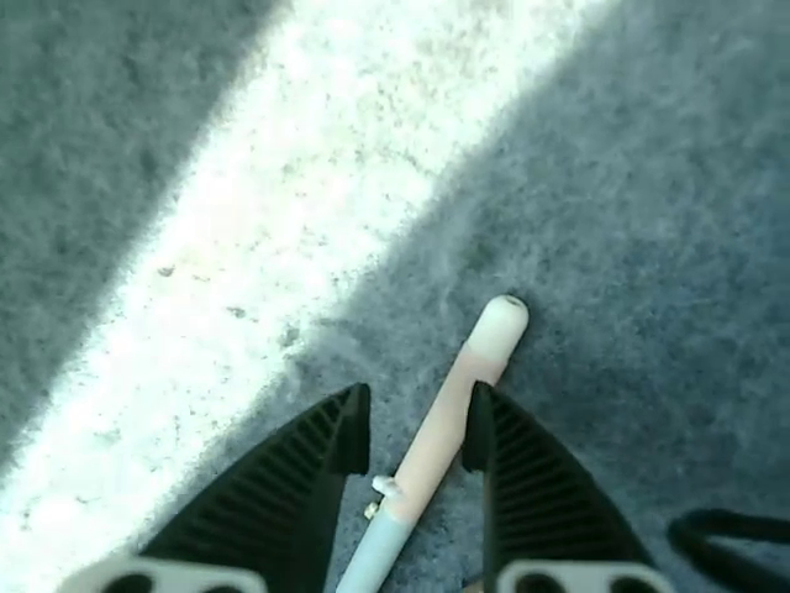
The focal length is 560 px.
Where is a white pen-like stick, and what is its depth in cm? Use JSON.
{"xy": [486, 351], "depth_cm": 13.9}
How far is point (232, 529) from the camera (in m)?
0.084
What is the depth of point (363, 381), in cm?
15.5
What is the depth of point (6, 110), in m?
0.137
